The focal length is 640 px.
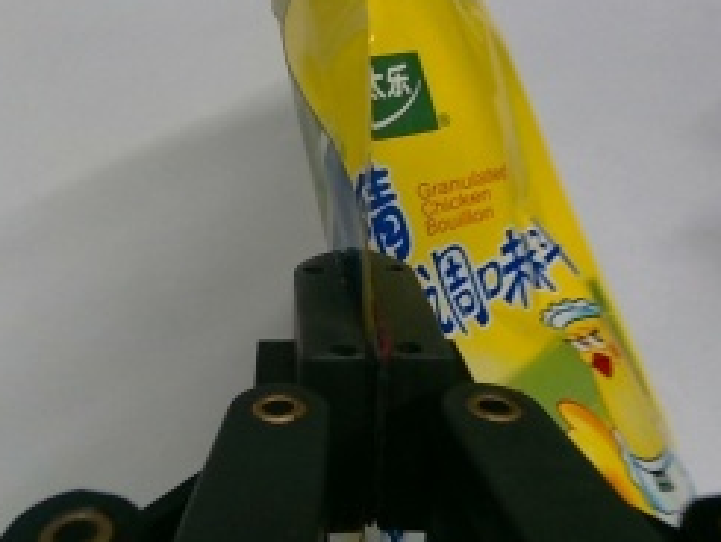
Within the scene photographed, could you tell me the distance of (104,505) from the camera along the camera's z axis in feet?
0.190

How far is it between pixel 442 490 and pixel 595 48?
0.265m

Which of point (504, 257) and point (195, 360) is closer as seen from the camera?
point (504, 257)

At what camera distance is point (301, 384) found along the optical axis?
0.082 meters

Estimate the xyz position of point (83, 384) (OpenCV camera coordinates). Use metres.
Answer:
(-0.080, 0.033, 0.176)

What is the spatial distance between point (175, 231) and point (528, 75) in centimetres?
16.3

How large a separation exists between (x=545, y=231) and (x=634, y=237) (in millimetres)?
92

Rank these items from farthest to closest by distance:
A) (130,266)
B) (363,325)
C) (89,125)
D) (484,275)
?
(89,125)
(130,266)
(484,275)
(363,325)

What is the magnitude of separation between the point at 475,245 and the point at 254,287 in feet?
0.267

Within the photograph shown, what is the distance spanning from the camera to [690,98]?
28.7cm

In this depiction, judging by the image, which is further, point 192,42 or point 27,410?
point 192,42

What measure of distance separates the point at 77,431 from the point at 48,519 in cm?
12.6

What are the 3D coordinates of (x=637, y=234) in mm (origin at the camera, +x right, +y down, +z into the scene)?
(99, -13, 243)

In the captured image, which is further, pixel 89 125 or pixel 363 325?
pixel 89 125

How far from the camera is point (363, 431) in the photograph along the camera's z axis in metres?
0.083

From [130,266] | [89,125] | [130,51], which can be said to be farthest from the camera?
[130,51]

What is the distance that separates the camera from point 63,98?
224 millimetres

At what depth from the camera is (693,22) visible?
31.5 cm

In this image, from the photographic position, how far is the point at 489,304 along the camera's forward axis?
144 millimetres

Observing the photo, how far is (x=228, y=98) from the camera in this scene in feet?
0.782

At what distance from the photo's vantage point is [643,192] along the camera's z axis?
0.835 ft

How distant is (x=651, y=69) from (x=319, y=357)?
0.266m

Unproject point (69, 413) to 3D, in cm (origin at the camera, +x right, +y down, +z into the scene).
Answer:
(-8.2, 4.0, 17.1)
